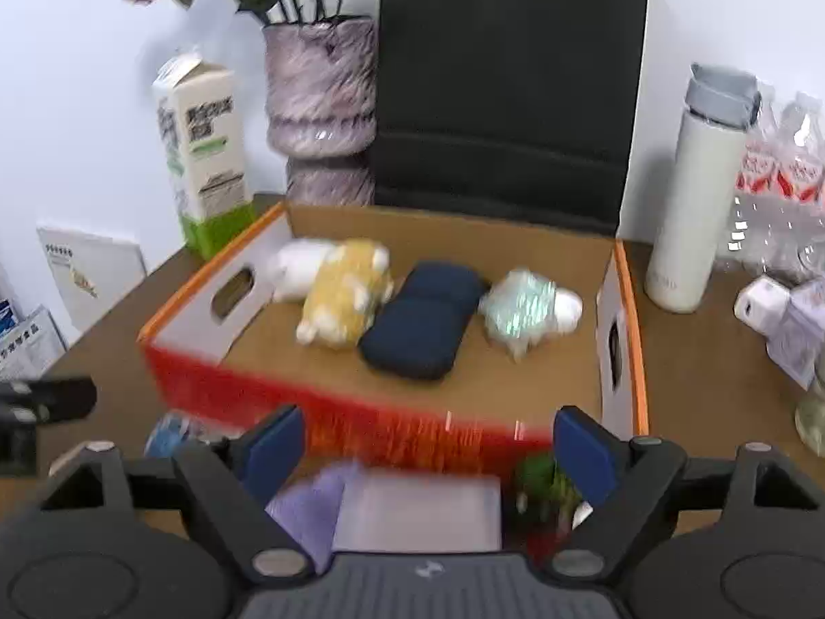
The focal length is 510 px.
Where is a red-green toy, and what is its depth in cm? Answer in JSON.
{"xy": [545, 491], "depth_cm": 26.9}
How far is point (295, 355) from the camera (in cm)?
40.7
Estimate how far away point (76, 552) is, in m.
0.05
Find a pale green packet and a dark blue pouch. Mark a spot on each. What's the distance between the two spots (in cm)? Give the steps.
Pale green packet: at (525, 310), depth: about 38.3 cm
Dark blue pouch: at (422, 323), depth: about 39.1 cm
Offset across the image: about 7.9 cm
Depth offset = 39.1 - 38.3 = 0.8 cm
Total distance = sqrt(offset across the image^2 + depth offset^2) = sqrt(7.9^2 + 0.8^2) = 7.9 cm
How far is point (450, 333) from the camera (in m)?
0.39
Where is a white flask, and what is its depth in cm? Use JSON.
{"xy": [695, 197], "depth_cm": 40.1}
